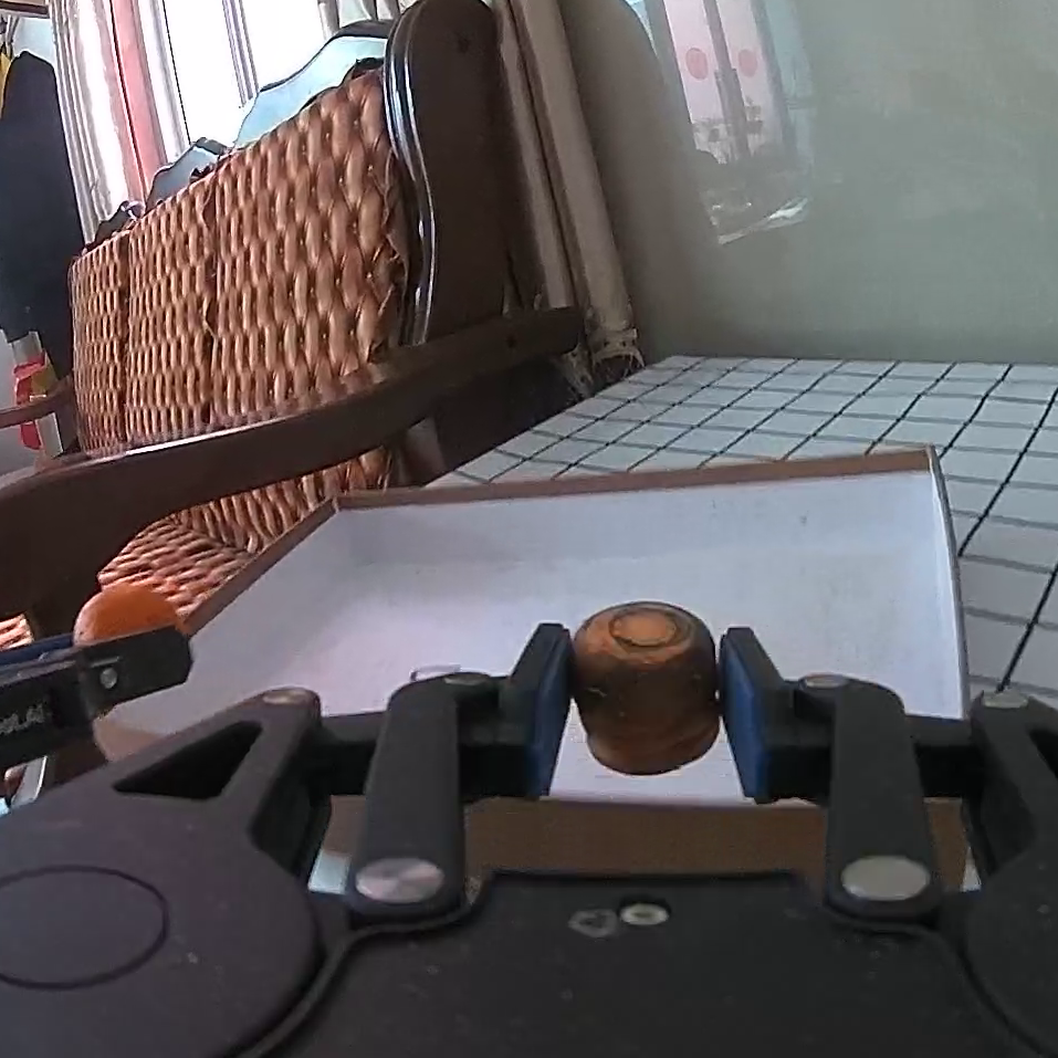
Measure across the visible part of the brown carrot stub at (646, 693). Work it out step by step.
Actual size ≈ 2.9 cm
Opposite edges: (642, 602), (650, 776)
Size in the image = √((650 - 642)² + (776 - 602)²) = 174 px
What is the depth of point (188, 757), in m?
0.074
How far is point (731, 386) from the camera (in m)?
0.666
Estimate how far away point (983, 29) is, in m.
0.522
